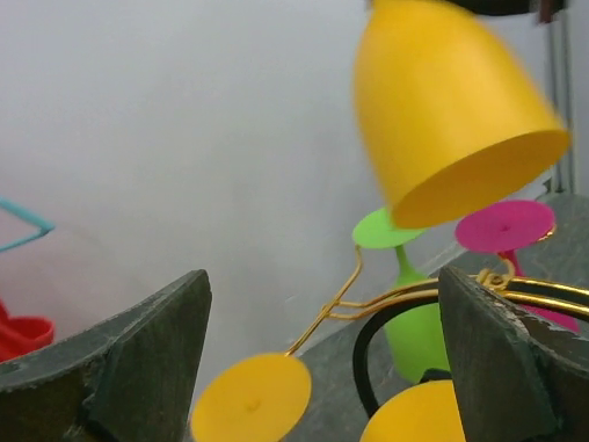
Question: How much further from the lens than point x=411, y=421 is point x=226, y=429, in inches?
Answer: ~2.0 inches

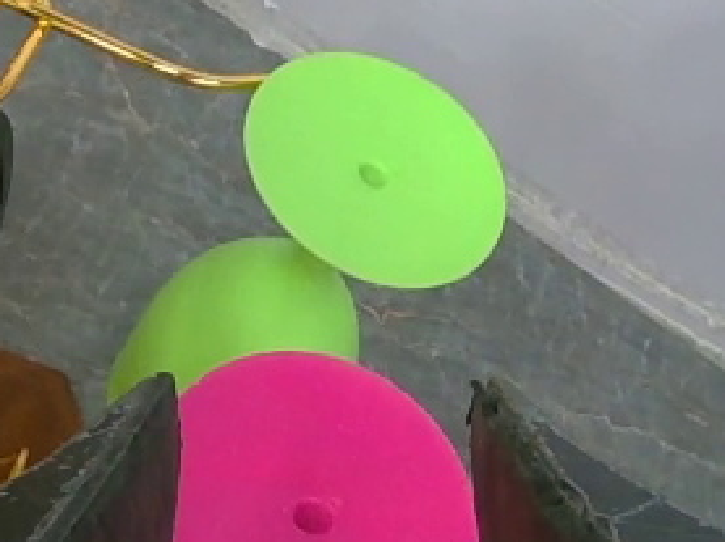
Question: How much further from the lens than point x=40, y=312 is point x=705, y=415, in inches?
Answer: ~4.4 inches

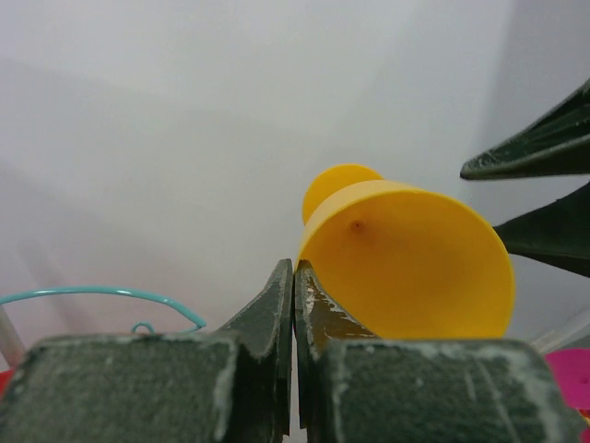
Question: How much further from the lens than point x=339, y=361 is point x=191, y=226, in inches?
Answer: ~19.0 inches

